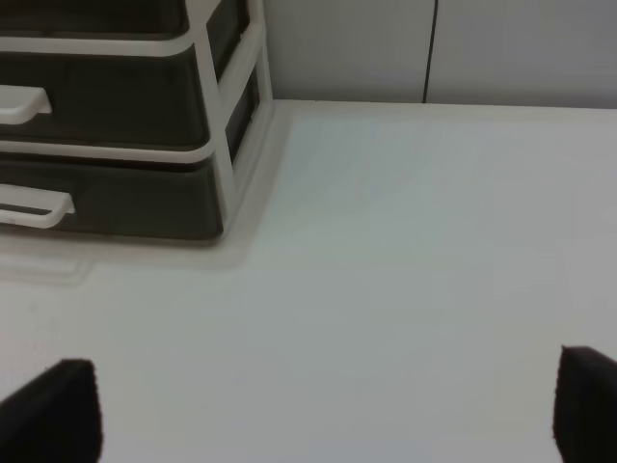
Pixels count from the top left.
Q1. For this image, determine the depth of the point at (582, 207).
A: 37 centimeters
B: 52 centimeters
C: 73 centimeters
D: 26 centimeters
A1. B: 52 centimeters

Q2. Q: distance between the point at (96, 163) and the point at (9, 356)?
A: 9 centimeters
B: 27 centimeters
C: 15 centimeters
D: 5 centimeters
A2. C: 15 centimeters

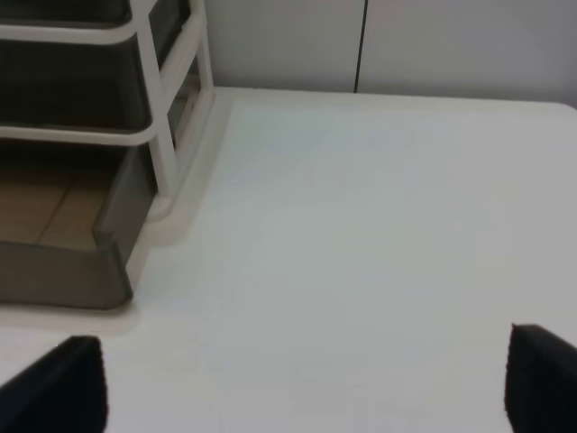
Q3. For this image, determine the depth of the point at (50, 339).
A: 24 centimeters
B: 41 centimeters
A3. B: 41 centimeters

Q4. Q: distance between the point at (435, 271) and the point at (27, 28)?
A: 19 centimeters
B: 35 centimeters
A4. B: 35 centimeters

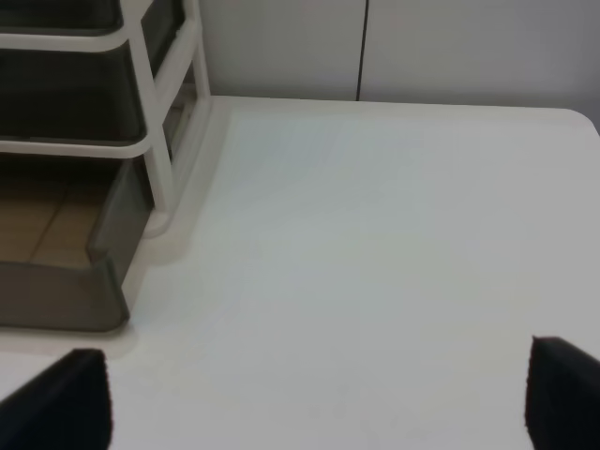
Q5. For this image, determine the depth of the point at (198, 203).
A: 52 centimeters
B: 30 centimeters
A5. A: 52 centimeters

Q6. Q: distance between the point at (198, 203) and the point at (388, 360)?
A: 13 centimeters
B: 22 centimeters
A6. B: 22 centimeters

